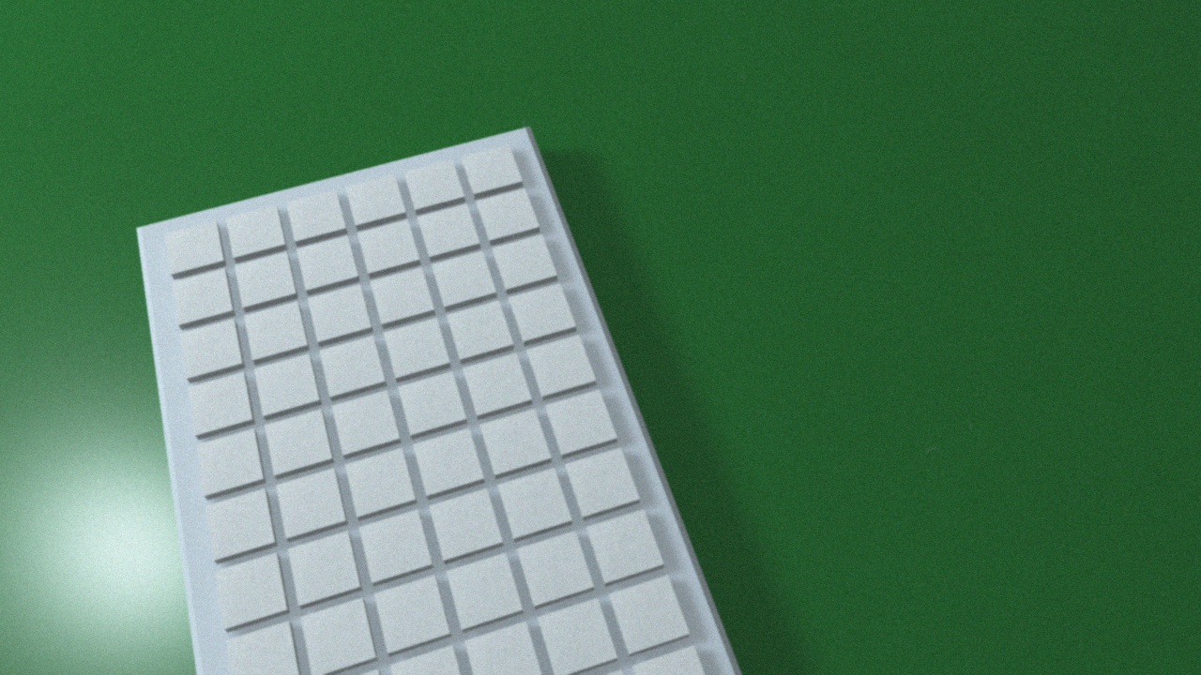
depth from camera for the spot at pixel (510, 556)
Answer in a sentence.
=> It's roughly 28.9 cm from the lens.
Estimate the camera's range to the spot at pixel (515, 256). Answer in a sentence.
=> I'd say 33.5 cm.
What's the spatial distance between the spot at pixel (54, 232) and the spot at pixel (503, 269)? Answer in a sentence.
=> I get 15.5 cm.
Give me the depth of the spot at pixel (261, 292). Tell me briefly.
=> 33.0 cm, roughly.
